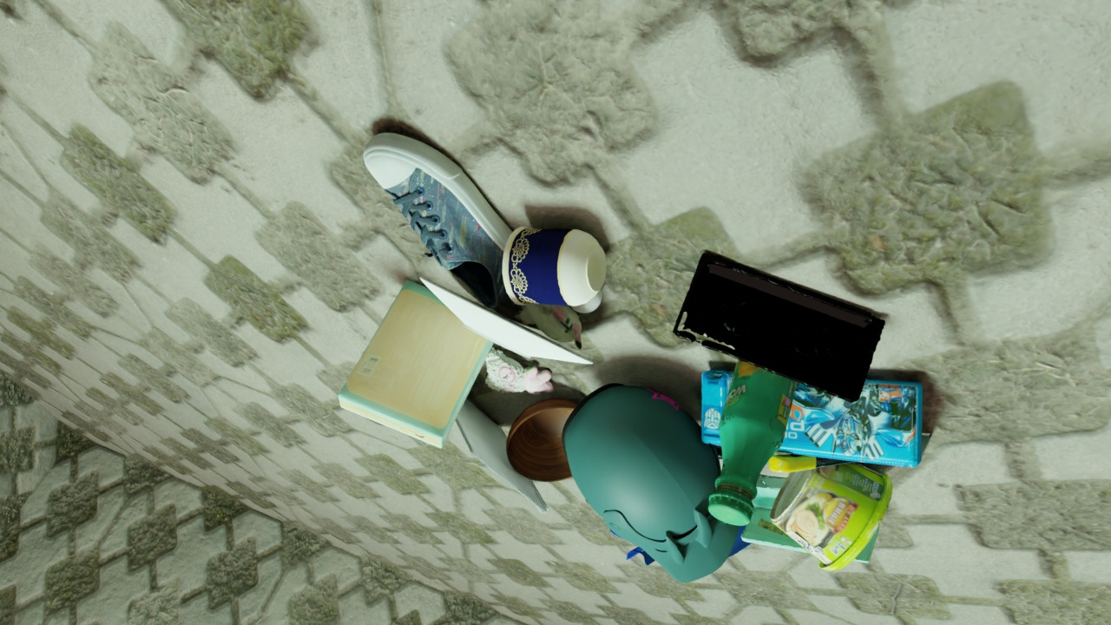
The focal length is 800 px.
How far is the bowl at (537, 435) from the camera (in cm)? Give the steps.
Edge pixels: (544, 399), (544, 482)
Physical size: about 12.5 cm
Apparent size = 482 - 399 = 83 px
Distance = focal length * physical size / apparent size = 800 * 12.5 / 83 = 120.5 cm
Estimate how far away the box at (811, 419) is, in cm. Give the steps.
Edge pixels: (701, 411), (923, 424)
Physical size: about 26.2 cm
Apparent size = sqrt((923 - 701)^2 + (424 - 411)^2) = 222 px
Distance = focal length * physical size / apparent size = 800 * 26.2 / 222 = 94.4 cm
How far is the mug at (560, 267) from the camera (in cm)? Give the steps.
Edge pixels: (501, 267), (606, 267)
Physical size: about 11.3 cm
Apparent size = 606 - 501 = 105 px
Distance = focal length * physical size / apparent size = 800 * 11.3 / 105 = 86.1 cm
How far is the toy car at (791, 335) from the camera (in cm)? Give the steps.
Edge pixels: (688, 289), (873, 358)
Physical size: about 20.2 cm
Apparent size = sqrt((873 - 688)^2 + (358 - 289)^2) = 197 px
Distance = focal length * physical size / apparent size = 800 * 20.2 / 197 = 82.0 cm
